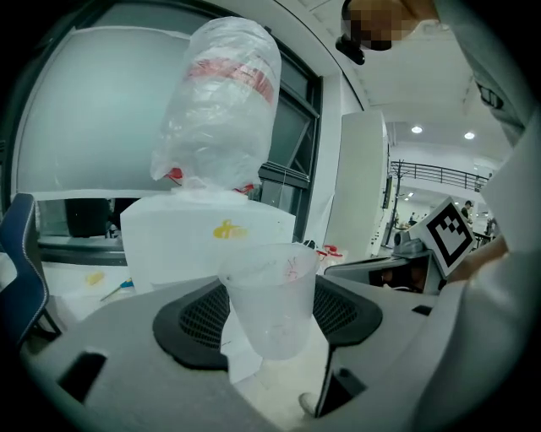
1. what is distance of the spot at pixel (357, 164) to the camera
Judging by eye, the spot at pixel (357, 164) is 0.978 m from the camera.
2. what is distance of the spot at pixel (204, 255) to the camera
Judging by eye, the spot at pixel (204, 255) is 0.163 m from the camera.
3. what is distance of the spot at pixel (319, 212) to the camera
Judging by eye, the spot at pixel (319, 212) is 1.280 m from the camera.
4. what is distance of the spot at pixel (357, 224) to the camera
Judging by eye, the spot at pixel (357, 224) is 0.992 m from the camera.
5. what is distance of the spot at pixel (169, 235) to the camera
Judging by eye, the spot at pixel (169, 235) is 0.131 m from the camera.
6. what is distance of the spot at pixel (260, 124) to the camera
Judging by eye, the spot at pixel (260, 124) is 0.235 m from the camera.
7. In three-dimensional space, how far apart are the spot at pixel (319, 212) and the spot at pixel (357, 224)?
The actual distance between the spot at pixel (319, 212) and the spot at pixel (357, 224) is close to 0.394 m.
